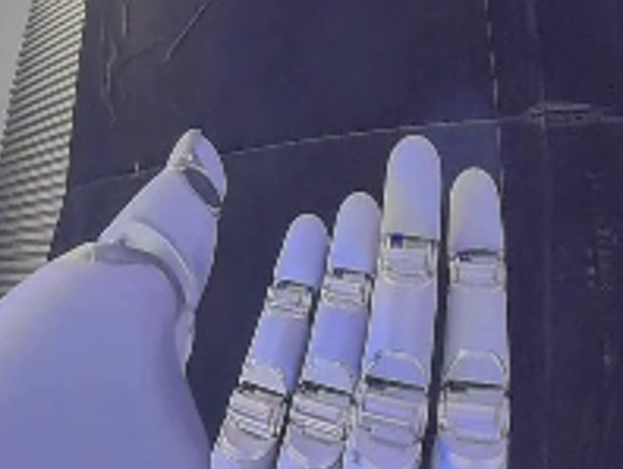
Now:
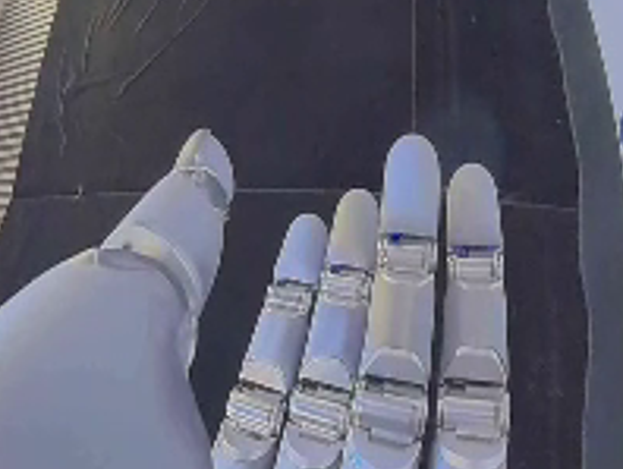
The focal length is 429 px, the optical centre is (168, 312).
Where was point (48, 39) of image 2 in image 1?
[85, 18]
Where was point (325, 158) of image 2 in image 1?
[399, 94]
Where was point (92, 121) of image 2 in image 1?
[143, 92]
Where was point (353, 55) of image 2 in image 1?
out of view
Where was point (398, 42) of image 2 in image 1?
out of view
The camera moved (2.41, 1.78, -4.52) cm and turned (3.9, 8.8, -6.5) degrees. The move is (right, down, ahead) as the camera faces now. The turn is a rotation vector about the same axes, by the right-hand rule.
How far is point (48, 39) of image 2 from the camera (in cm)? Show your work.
In image 1: (85, 18)
Lens distortion: too large to triangulate
Depth by eye ≈ 124.8 cm
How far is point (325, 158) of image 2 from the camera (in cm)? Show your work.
In image 1: (399, 94)
Lens distortion: too large to triangulate
Depth by eye ≈ 72.1 cm
